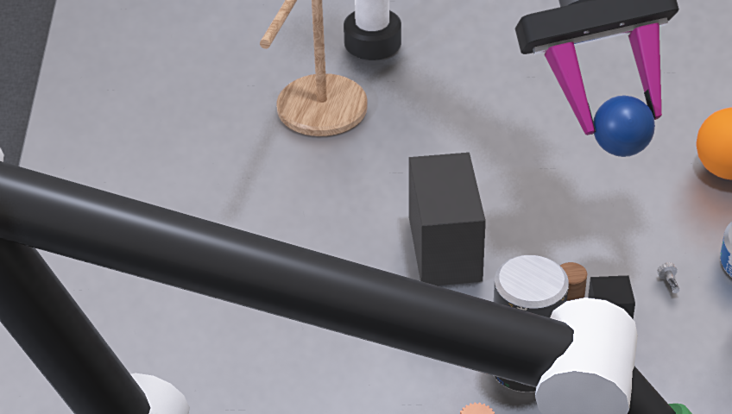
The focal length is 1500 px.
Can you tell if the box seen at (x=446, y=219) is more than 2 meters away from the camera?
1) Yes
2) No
2)
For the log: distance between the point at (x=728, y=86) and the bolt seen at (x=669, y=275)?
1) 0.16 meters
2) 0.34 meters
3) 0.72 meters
2)
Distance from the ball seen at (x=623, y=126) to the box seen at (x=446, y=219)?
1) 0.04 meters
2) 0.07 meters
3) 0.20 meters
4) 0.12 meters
3)
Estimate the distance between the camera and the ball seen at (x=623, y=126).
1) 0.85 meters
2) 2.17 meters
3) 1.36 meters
3)
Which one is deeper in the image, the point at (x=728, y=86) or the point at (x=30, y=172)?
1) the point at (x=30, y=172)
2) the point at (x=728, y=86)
2)
